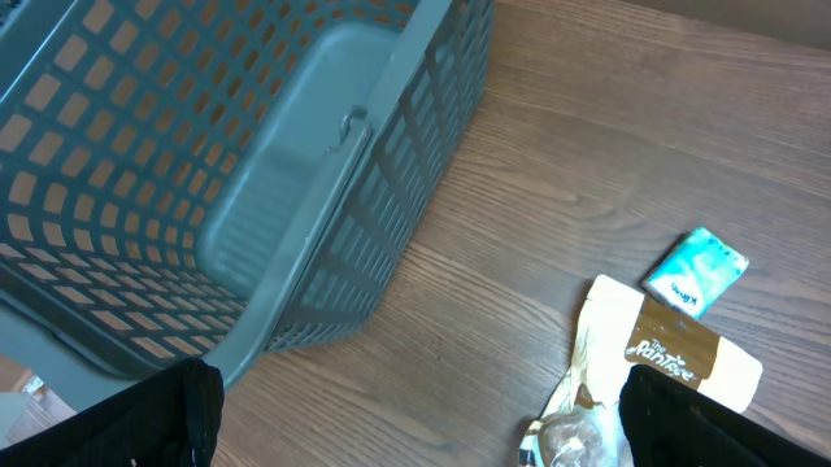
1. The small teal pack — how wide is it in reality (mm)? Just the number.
75
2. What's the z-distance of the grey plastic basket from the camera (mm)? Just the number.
472
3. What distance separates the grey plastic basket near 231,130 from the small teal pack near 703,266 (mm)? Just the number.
498
